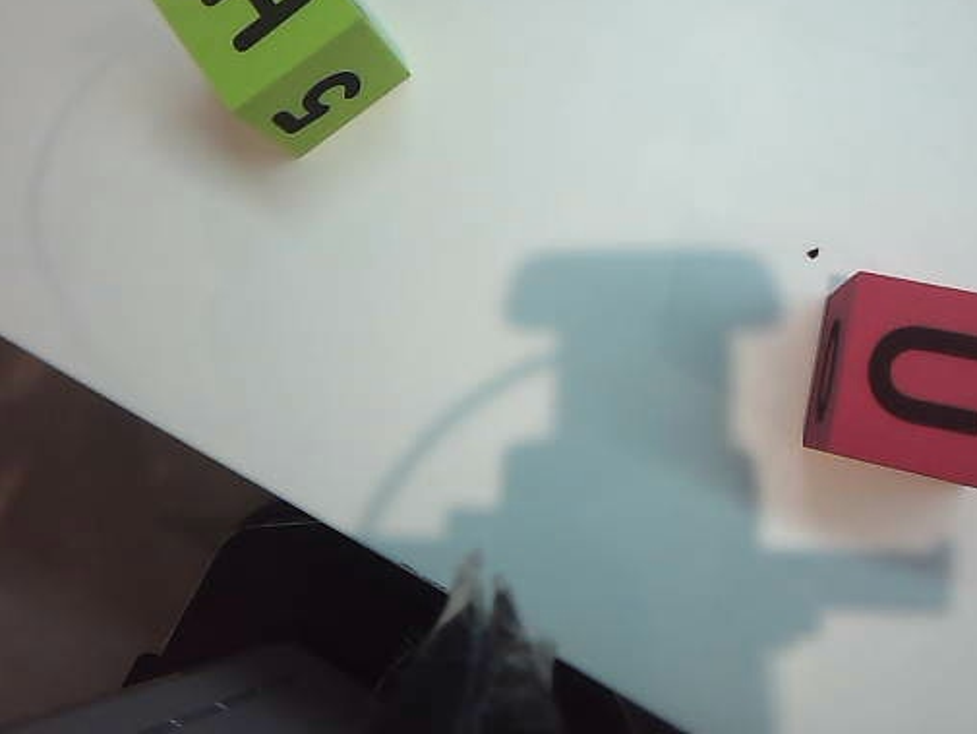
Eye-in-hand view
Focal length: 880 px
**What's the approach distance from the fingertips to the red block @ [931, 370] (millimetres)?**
125 millimeters

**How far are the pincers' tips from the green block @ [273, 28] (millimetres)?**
228 millimeters

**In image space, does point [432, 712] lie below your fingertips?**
yes

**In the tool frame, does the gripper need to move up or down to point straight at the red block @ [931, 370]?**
down

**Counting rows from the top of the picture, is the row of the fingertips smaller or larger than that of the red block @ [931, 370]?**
larger

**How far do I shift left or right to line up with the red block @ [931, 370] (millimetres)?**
right by 103 millimeters

